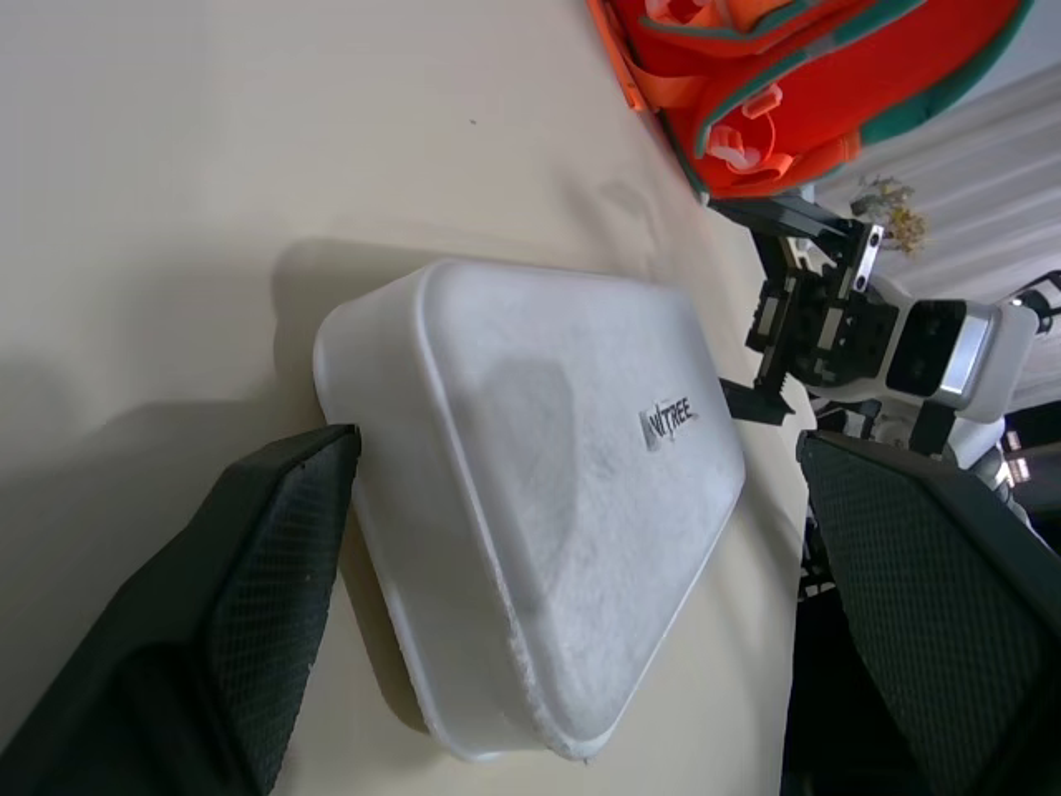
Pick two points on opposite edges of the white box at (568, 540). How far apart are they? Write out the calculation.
Physical size ≈ 7.5 cm
Edges: (477, 263), (624, 709)
Size in pixels = √((624 - 477)² + (709 - 263)²) = 470 px
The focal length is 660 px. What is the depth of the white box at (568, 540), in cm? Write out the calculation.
Distance = focal length · physical size / size in pixels = 660 · 7.5 / 470 = 10.5 cm
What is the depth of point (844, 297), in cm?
27.0
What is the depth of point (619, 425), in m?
0.139
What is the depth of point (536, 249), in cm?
21.1
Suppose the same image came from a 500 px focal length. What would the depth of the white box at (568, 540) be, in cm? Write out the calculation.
Distance = focal length · physical size / size in pixels = 500 · 7.5 / 470 = 8.0 cm
